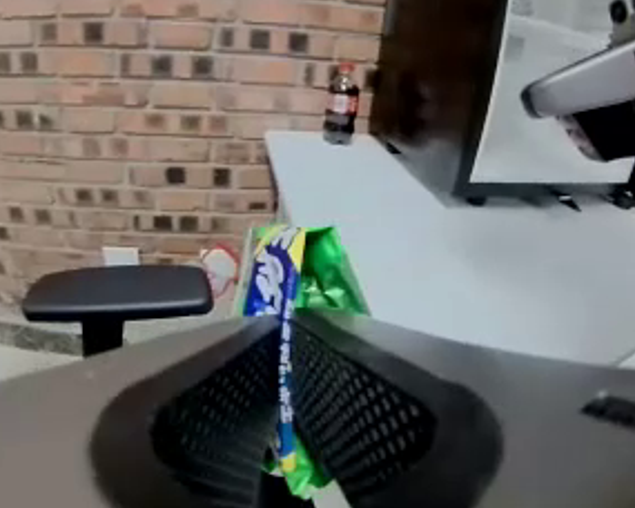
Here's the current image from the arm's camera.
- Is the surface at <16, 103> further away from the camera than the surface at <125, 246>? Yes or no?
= no
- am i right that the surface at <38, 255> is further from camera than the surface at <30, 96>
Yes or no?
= yes
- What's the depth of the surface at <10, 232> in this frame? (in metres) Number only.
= 0.634
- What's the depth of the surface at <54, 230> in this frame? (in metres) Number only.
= 0.660
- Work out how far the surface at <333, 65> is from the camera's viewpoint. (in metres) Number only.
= 0.590
